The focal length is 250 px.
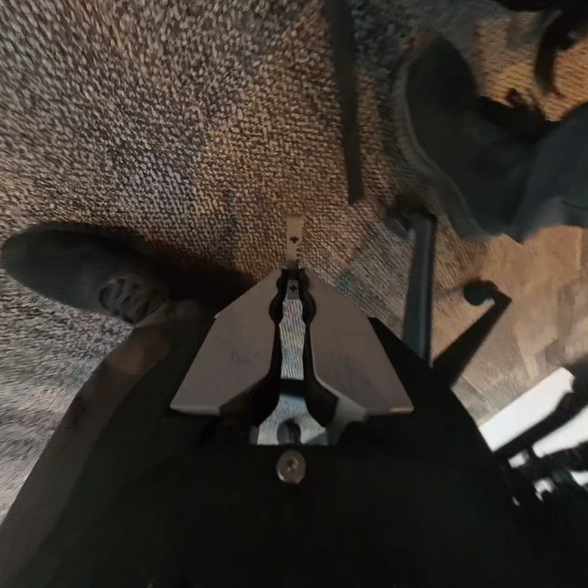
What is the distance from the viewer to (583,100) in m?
0.415

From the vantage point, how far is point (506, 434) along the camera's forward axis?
116.0 centimetres

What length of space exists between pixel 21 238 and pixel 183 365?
1.005ft

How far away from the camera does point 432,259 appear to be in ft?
1.154

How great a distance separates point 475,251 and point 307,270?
0.576 meters

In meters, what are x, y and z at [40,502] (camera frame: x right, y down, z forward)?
(-0.172, 0.141, 0.167)

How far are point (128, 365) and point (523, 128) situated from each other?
1.596 feet

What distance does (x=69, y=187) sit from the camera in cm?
26.1

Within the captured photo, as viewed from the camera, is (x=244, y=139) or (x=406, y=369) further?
(x=244, y=139)

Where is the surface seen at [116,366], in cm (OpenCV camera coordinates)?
(-16.0, 6.5, 22.3)

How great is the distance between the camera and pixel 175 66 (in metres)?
0.239

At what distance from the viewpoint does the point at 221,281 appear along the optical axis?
386 mm

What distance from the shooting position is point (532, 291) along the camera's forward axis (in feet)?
2.324

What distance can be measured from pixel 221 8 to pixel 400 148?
10.25 inches

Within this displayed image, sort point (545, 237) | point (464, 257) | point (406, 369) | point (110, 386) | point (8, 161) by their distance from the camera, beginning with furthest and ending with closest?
point (545, 237) → point (464, 257) → point (8, 161) → point (110, 386) → point (406, 369)

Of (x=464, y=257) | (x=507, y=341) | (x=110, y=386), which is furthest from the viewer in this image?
(x=507, y=341)

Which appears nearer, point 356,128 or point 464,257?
point 356,128

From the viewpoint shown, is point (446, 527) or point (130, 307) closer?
point (446, 527)

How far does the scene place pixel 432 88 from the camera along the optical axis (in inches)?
11.77

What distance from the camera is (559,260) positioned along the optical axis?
2.190ft

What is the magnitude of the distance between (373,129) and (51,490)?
483mm

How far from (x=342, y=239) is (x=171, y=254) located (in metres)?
0.268

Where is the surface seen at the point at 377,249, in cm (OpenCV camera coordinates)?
(15.6, -8.3, 46.1)
